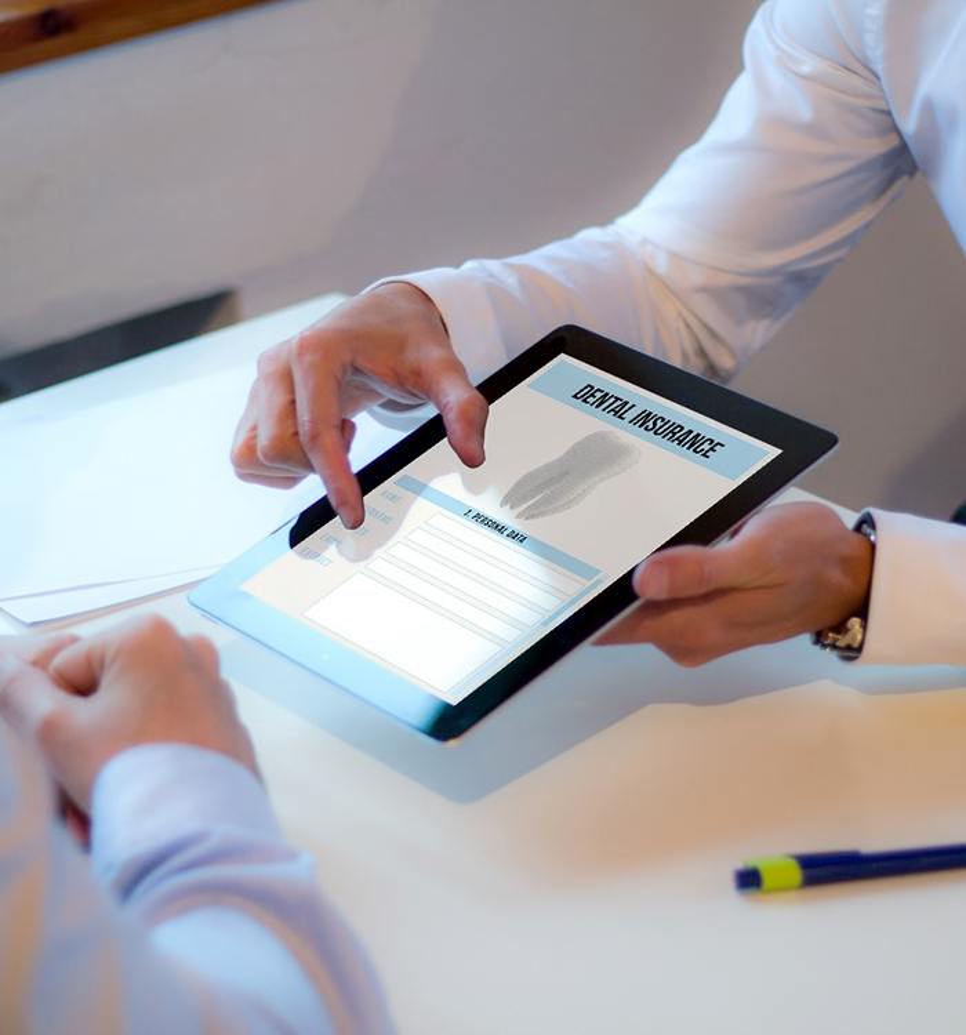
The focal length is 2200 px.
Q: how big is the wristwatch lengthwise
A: 75 mm.
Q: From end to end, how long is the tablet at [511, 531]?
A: 271 mm.
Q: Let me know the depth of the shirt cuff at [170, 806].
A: 884 mm.
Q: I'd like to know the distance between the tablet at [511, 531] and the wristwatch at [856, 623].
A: 187 mm.
